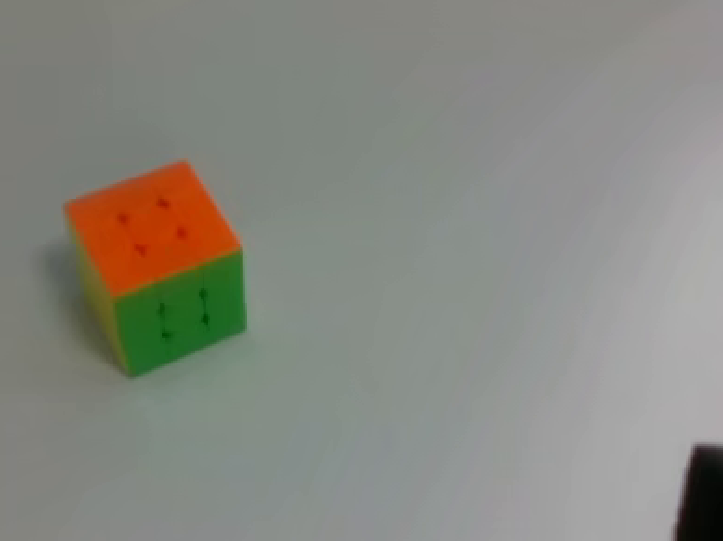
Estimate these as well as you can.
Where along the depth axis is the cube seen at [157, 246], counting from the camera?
43.6 centimetres.
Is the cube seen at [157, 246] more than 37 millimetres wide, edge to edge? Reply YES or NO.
YES.
